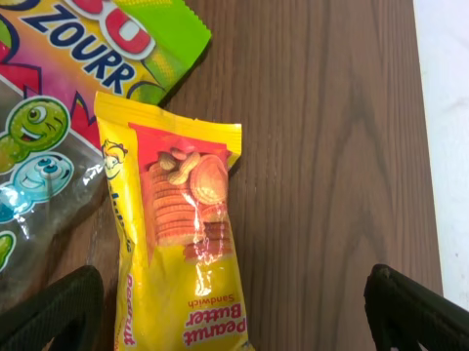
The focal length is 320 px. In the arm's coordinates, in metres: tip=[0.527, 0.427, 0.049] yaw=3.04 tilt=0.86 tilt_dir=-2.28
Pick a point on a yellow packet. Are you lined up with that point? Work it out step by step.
Yellow packet: pixel (170, 152)
Spot straight below the gripper: (201, 285)
Gap right in the picture ~ -0.013 m
Gap up in the picture ~ 0.047 m
Picture right, in the arm's axes = (cos(yaw), sin(yaw)) = (cos(3.04), sin(3.04)) = (-0.995, 0.101)
Picture up, in the arm's axes = (-sin(yaw), cos(yaw)) = (-0.101, -0.995)
Move = gap right * picture right + gap up * picture up = -0.013 * (-0.995, 0.101) + 0.047 * (-0.101, -0.995) = (0.008, -0.048) m
Goal = tip + move = (0.527, 0.427) + (0.008, -0.048) = (0.535, 0.379) m
Distance to move = sqrt(0.008**2 + (-0.048)**2) = 0.049 m
Lined up (within 0.02 m)? 0.049 >= 0.02, so no
